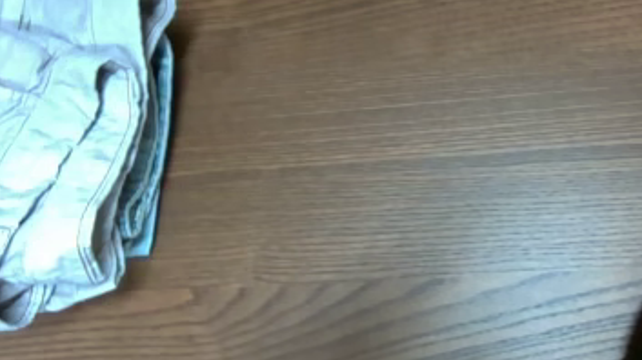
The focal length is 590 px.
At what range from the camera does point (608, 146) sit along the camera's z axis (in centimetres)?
41.9

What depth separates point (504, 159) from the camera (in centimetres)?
43.4

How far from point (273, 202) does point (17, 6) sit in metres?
0.222

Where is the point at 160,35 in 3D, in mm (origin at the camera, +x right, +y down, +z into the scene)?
(-112, -103, 462)

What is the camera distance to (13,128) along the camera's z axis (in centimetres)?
42.2

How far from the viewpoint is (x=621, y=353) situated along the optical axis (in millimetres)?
380

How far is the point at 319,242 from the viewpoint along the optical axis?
44.8 cm

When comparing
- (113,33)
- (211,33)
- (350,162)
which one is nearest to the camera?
(113,33)

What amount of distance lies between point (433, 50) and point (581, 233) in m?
0.184

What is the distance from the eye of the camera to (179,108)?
0.501m

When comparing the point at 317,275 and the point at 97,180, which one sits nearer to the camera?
the point at 97,180

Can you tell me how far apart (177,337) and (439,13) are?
32.1 cm

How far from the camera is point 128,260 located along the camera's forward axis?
0.475 m

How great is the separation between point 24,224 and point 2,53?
4.97 inches

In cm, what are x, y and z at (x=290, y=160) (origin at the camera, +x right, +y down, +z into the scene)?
(-2.2, -1.4, 47.0)

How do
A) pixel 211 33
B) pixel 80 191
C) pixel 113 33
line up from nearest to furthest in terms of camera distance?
pixel 80 191 → pixel 113 33 → pixel 211 33

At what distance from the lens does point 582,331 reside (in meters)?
0.390

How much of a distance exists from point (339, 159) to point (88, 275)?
18.8cm

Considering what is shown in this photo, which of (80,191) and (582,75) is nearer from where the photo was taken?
(80,191)

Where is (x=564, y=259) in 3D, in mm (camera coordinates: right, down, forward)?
(177, 57, 405)

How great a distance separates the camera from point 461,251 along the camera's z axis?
423 millimetres

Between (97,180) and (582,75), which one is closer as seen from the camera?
(97,180)

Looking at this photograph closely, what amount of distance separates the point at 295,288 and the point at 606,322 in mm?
228
